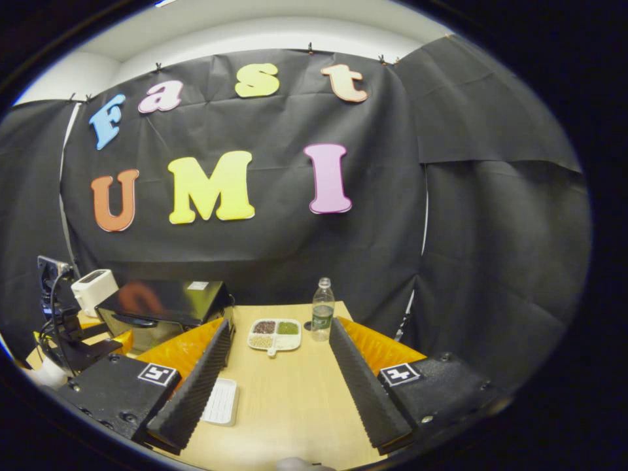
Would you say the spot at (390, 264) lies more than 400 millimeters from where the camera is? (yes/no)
yes

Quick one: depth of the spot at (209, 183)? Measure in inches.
27.3

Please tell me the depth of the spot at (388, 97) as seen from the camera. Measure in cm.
72.4

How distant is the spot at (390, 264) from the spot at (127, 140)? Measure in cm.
133.2

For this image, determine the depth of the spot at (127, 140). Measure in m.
0.535

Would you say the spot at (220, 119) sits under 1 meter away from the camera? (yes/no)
yes

